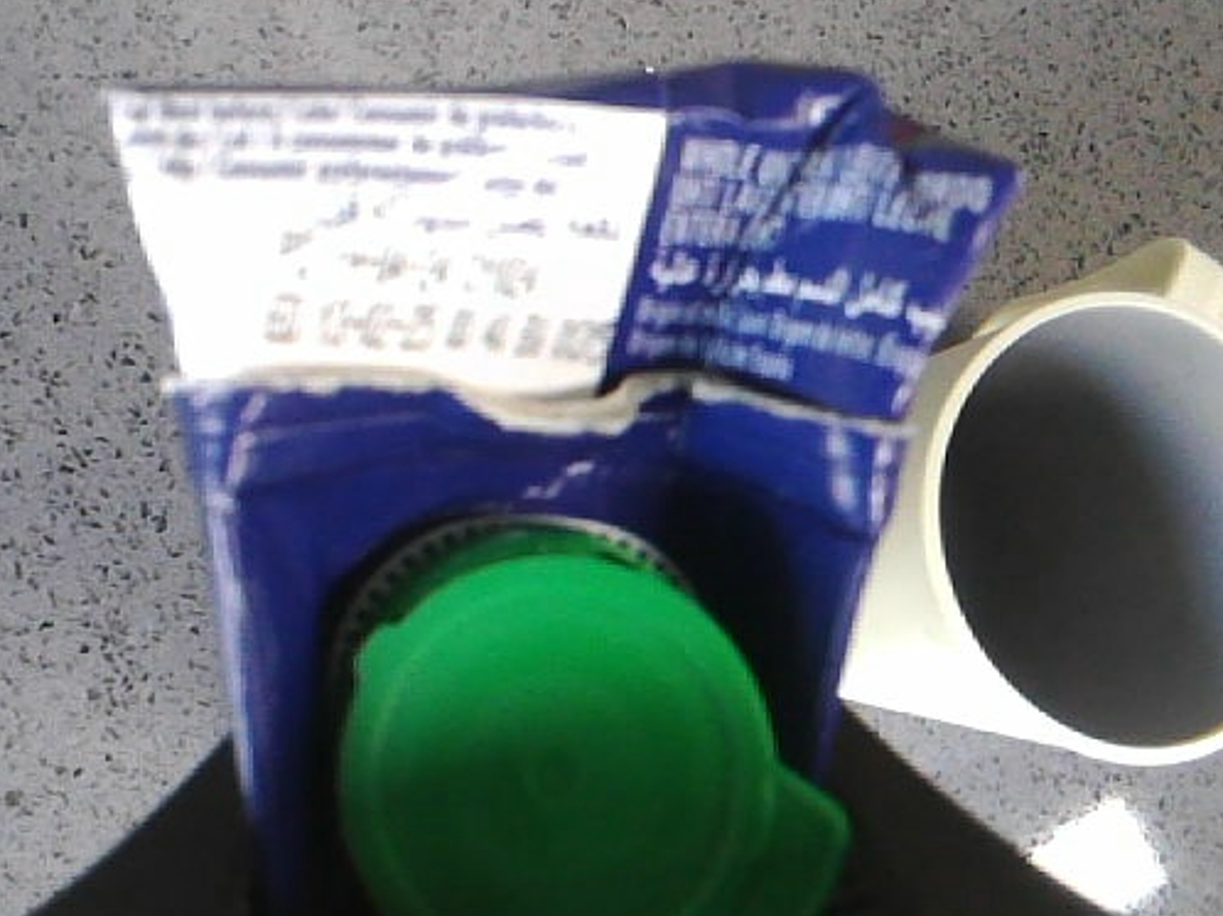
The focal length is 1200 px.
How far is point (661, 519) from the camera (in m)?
0.10
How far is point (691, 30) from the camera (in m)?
0.33
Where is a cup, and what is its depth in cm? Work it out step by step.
Location: (1098, 580)
Opposite edges: (1061, 744), (1176, 239)
Span in the image = √((1176 − 1061)² + (744 − 239)²) = 518 px
Real span ≈ 10.4 cm
Distance from the camera = focal length × real span / span in the image = 1200 × 10.4 / 518 = 24.1 cm
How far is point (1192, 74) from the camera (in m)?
0.36
